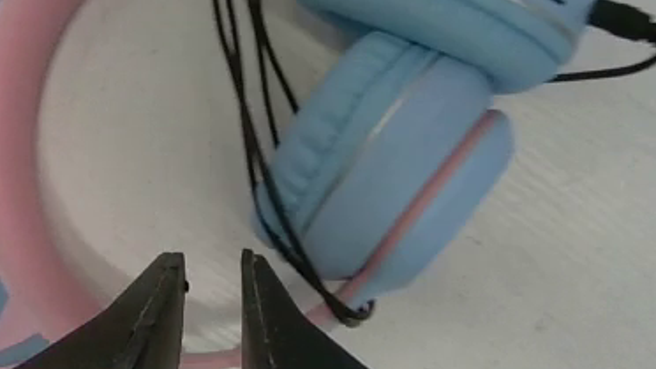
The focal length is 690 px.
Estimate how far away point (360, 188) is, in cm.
18.7
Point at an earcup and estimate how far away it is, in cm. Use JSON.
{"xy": [394, 149], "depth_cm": 18.4}
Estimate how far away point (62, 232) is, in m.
0.282
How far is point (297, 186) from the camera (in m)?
0.195
